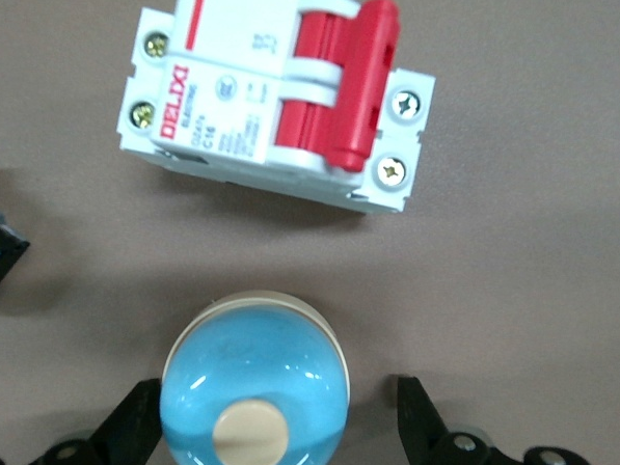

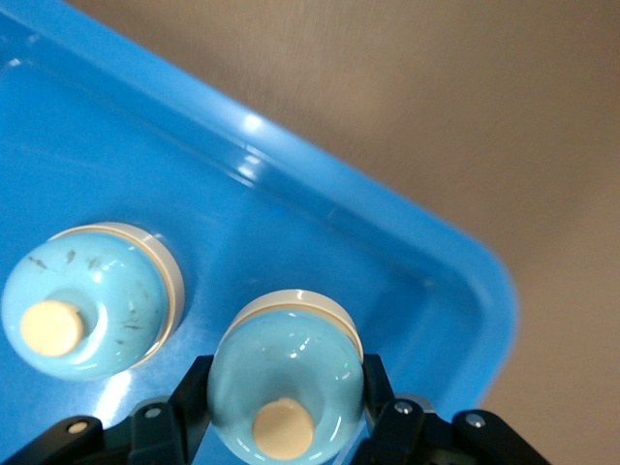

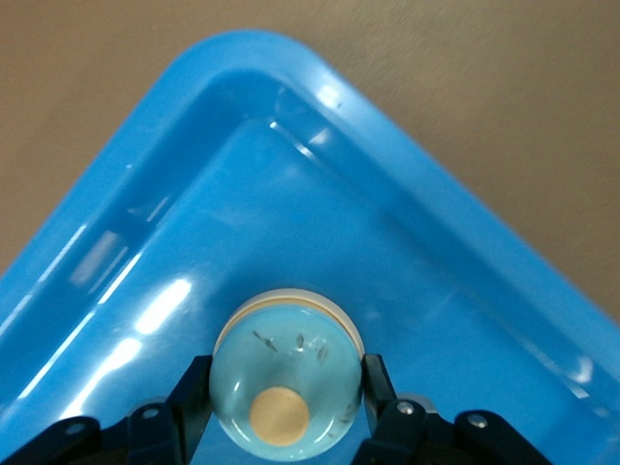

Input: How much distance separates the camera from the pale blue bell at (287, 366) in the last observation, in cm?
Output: 12.5 cm.
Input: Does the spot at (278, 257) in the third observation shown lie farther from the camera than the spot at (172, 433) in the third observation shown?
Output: Yes.
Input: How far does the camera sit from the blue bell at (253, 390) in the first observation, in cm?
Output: 10.7 cm.
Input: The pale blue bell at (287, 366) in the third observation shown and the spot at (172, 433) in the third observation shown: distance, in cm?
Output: 4.0 cm.
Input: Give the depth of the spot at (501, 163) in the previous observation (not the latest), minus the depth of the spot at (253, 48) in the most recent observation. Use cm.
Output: 5.1 cm.
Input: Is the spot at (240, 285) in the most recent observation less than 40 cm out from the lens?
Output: Yes.
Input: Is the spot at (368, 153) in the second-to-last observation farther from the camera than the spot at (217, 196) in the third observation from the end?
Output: Yes.
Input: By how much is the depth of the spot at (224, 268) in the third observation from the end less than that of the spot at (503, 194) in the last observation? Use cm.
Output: 2.1 cm.
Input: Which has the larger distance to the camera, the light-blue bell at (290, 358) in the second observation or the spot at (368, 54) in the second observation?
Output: The spot at (368, 54) in the second observation.
